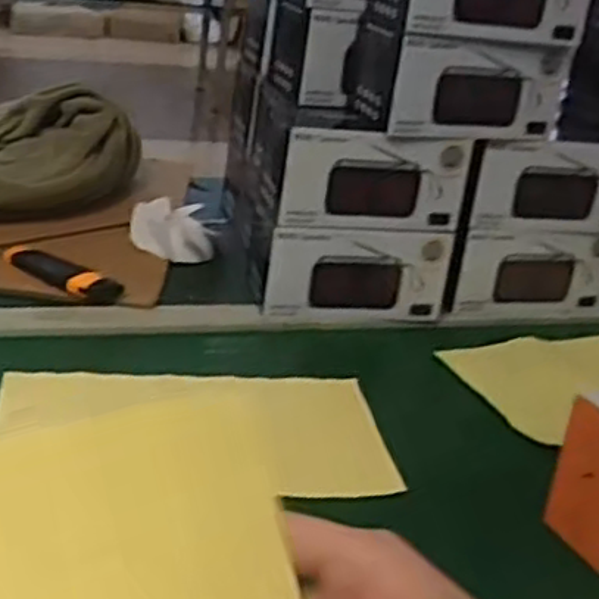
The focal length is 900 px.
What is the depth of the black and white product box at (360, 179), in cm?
95.3
